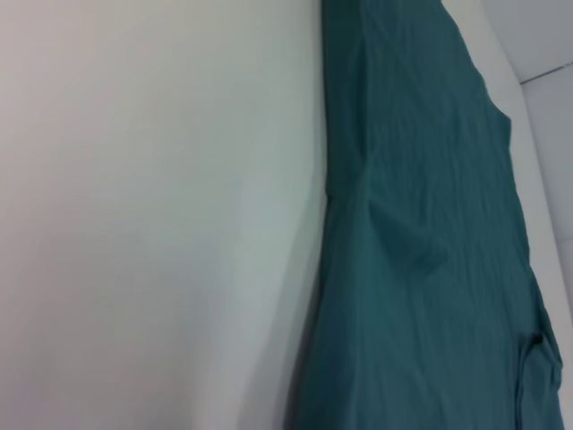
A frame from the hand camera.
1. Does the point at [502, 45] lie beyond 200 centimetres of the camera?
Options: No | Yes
No
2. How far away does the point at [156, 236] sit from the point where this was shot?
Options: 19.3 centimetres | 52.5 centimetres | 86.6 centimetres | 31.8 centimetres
19.3 centimetres
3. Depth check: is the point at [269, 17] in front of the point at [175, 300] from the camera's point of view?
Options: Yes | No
No
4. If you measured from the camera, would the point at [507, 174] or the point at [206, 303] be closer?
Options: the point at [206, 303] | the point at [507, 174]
the point at [206, 303]
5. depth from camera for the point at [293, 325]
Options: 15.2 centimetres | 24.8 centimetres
24.8 centimetres
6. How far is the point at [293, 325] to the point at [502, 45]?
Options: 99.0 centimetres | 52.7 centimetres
99.0 centimetres
